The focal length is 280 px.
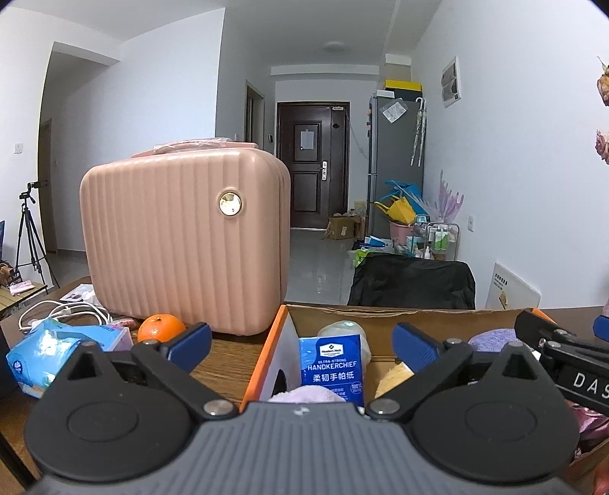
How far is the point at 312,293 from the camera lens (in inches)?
95.65

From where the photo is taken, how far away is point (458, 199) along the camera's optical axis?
1738 millimetres

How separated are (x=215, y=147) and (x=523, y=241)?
4.080ft

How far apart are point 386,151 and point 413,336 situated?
2.834m

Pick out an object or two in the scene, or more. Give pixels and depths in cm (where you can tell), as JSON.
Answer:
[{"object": "blue handkerchief pack", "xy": [332, 368], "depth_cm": 22.4}, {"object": "orange-edged cardboard box", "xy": [272, 350], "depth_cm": 22.9}, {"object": "pink ribbed case", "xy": [183, 240], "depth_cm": 31.4}, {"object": "tissue pack", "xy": [50, 350]}]

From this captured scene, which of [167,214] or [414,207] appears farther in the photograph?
[414,207]

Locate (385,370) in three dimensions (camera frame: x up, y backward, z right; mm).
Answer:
(-132, -296, 95)

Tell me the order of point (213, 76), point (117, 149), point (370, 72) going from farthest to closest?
point (370, 72)
point (117, 149)
point (213, 76)

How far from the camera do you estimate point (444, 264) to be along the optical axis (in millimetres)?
1022

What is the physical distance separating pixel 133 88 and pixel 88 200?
118.13 inches

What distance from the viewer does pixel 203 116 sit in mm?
2301

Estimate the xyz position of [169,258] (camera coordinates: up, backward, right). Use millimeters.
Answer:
(-4, -323, -163)

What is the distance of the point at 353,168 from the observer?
4328mm

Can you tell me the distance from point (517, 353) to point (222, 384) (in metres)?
0.273

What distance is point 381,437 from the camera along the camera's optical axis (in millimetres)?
49

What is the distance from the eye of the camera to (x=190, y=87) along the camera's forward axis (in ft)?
7.292

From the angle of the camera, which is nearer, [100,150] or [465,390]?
[465,390]

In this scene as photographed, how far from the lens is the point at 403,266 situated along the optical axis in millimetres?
1086
